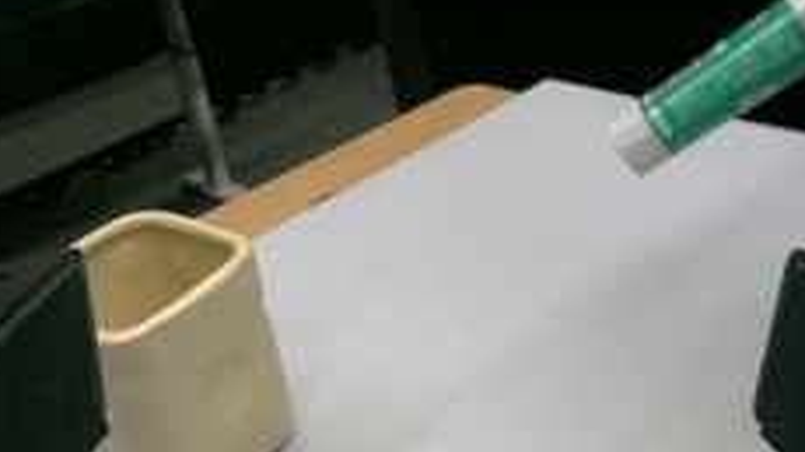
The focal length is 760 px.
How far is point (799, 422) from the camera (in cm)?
9.5
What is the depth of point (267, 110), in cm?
251.8
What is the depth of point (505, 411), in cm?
36.8
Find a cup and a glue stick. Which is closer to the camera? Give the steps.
Cup: pixel (201, 415), depth: about 30.4 cm
Glue stick: pixel (771, 50), depth: about 25.4 cm
Compare the depths: 25.4 < 30.4
Answer: glue stick
